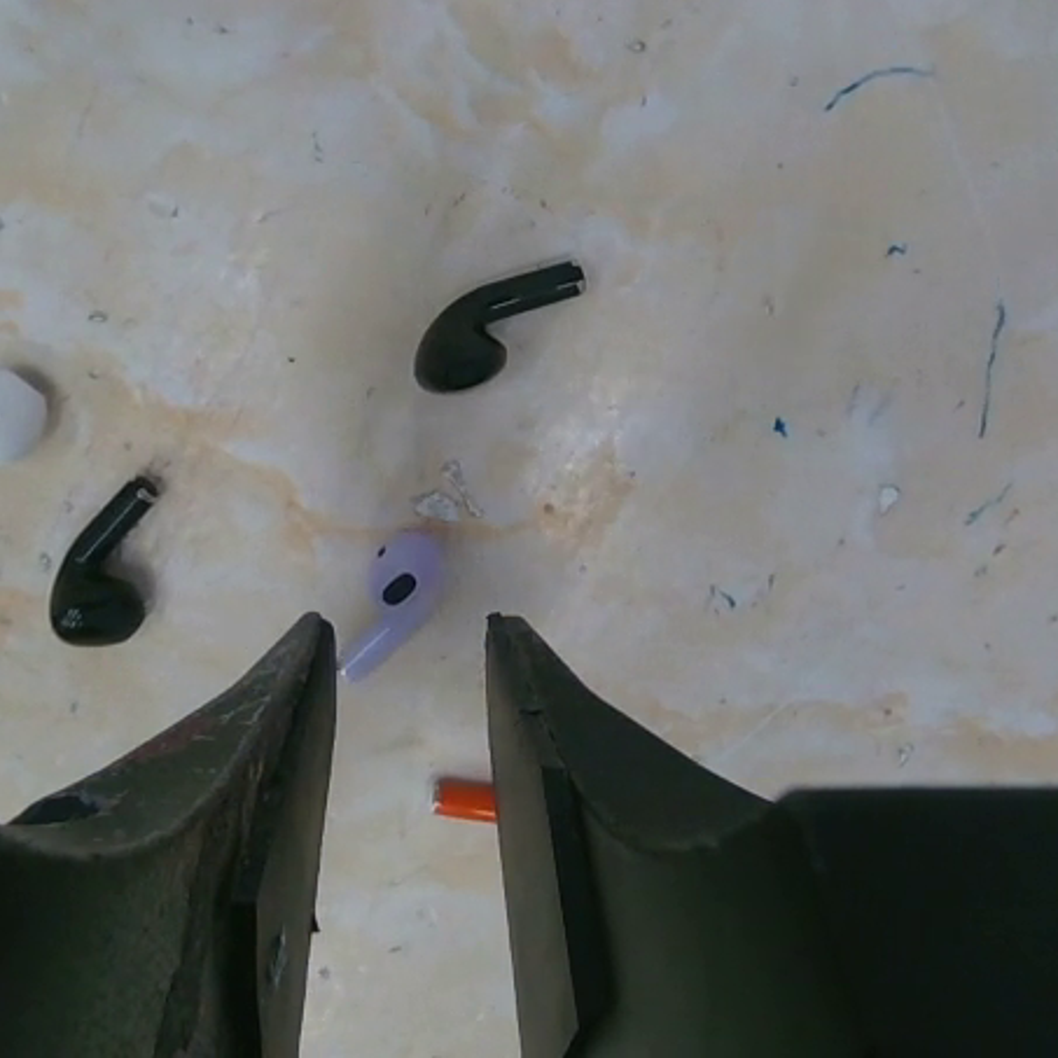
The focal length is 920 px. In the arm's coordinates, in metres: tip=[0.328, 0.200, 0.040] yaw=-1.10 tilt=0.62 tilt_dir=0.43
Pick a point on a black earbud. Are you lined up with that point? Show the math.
Black earbud: at (456, 358)
Going straight down, the gripper lands at: (414, 584)
Gap right in the picture ~ 0.007 m
Gap up in the picture ~ 0.042 m
Picture right, in the arm's axes = (cos(yaw), sin(yaw)) = (cos(-1.10), sin(-1.10)) = (0.454, -0.891)
Picture up, in the arm's axes = (-sin(yaw), cos(yaw)) = (0.891, 0.454)
Move = gap right * picture right + gap up * picture up = 0.007 * (0.454, -0.891) + 0.042 * (0.891, 0.454) = (0.041, 0.013) m
Target = tip + move = (0.328, 0.200) + (0.041, 0.013) = (0.369, 0.213) m
Length of the move = sqrt(0.041**2 + 0.013**2) = 0.043 m
Lined up (within 0.02 m)? 0.043 >= 0.02, so no
